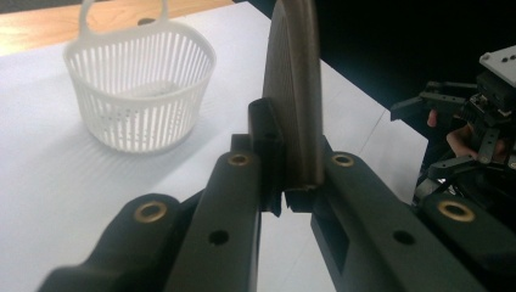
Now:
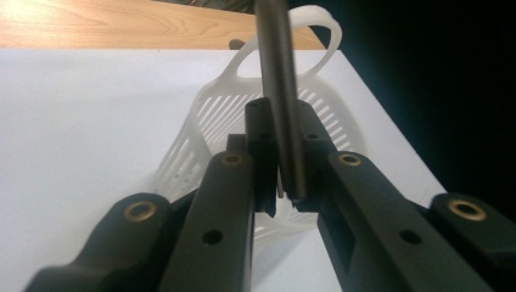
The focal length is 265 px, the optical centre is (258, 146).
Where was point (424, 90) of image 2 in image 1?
[326, 13]
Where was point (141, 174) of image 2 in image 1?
[75, 121]
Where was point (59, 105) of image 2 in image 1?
[4, 91]
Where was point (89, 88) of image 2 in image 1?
[23, 77]
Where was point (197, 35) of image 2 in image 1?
[107, 24]
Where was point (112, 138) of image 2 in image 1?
[49, 104]
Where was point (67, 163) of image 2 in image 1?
[21, 123]
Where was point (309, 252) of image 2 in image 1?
[218, 147]
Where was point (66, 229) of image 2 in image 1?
[30, 156]
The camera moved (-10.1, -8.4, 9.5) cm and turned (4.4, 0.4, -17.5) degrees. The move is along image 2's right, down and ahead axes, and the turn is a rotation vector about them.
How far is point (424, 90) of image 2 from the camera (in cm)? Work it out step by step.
Match in image 1: (326, 13)
Lens distortion: small
With the camera's turn undone = (326, 13) rotated by (-4.4, -0.4, 17.5) degrees = (355, 63)
Shift in x = 355 - 424 = -69 px
Pixels from centre = 355 - 258 = 97 px
Depth = (focal length × move right - pixels from centre × move ahead) / shift = (265 × (-10.1) - 97 × 9.5) / (-69) = (-2676.5 - 921.5) / (-69) = -3598 / (-69) = 52.1 cm
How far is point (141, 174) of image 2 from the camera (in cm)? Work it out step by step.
Match in image 1: (75, 121)
Lens distortion: small
With the camera's turn undone = (75, 121) rotated by (-4.4, -0.4, 17.5) degrees = (87, 87)
Shift in y = 87 - 174 = -87 px
Pixels from centre = 87 - 146 = -59 px
Depth = (focal length × move down - pixels from centre × move ahead) / shift = (265 × (-8.4) - (-59) × 9.5) / (-87) = (-2226 - (-560.5)) / (-87) = -1665.5 / (-87) = 19.1 cm
